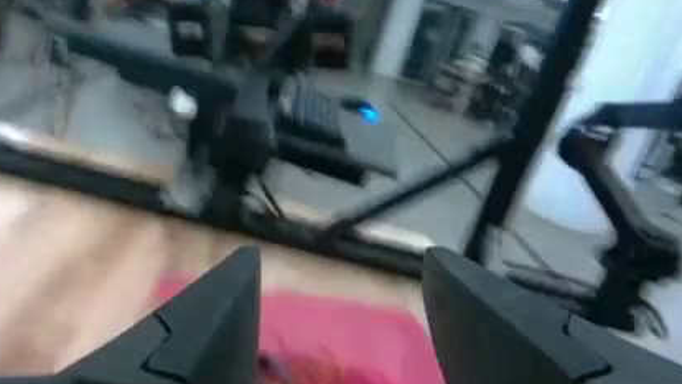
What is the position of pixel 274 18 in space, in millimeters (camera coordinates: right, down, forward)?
(-67, -173, 525)

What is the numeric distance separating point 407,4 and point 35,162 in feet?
12.012

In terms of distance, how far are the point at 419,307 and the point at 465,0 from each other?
3.624 meters

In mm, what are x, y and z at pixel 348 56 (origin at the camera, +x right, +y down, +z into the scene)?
(6, -136, 534)

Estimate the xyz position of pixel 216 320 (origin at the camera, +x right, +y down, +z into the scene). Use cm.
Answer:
(-1.7, 1.7, 7.1)

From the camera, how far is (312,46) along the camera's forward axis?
1.703ft

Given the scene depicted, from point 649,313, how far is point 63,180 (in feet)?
2.936

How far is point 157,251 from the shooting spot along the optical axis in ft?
2.133

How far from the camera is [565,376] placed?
6.3 centimetres

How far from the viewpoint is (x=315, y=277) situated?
722 mm

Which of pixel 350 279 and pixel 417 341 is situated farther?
pixel 350 279

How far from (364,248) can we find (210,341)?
0.748 metres

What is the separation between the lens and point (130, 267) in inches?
23.61

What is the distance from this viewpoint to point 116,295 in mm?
541

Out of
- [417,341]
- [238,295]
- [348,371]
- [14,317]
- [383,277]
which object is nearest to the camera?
[238,295]

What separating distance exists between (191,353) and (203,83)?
20.94 inches

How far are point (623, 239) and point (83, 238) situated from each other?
2.479 feet

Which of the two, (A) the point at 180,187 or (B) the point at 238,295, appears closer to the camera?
(B) the point at 238,295

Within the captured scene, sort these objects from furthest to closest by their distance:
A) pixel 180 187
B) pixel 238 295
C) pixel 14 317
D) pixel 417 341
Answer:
1. pixel 180 187
2. pixel 417 341
3. pixel 14 317
4. pixel 238 295

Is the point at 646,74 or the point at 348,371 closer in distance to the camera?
the point at 348,371

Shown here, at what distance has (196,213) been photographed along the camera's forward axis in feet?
2.376

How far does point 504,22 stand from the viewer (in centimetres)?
390.6

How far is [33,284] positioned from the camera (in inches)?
20.24
